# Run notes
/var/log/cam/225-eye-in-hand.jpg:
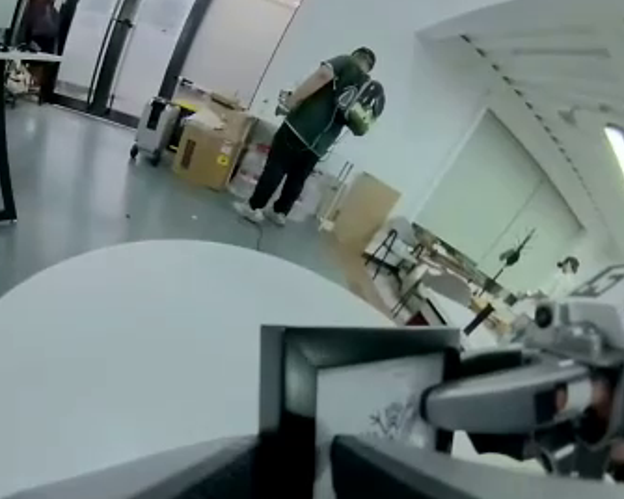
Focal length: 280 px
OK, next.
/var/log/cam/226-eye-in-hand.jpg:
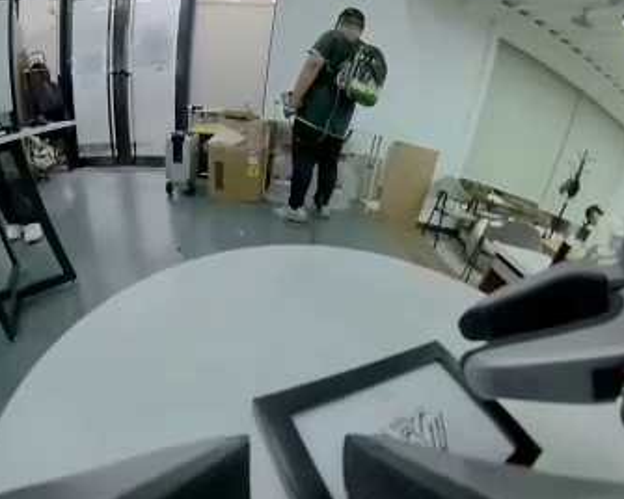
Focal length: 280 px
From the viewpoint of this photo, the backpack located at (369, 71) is 1.84 m away.
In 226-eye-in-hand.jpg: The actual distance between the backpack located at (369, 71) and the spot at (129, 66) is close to 2.88 m.
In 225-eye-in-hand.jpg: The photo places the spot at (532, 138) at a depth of 3.51 m.
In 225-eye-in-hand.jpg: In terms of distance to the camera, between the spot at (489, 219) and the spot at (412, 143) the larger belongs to the spot at (489, 219).
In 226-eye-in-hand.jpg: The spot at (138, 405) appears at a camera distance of 0.14 m.
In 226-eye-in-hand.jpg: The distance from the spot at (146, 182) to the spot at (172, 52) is 1.59 m.
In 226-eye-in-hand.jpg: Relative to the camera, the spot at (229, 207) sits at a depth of 2.45 m.
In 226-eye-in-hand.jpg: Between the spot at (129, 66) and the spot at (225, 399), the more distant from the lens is the spot at (129, 66).
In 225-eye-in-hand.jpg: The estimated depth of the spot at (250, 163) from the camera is 2.69 m.
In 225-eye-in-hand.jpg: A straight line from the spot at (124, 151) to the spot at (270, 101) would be 1.55 m long.
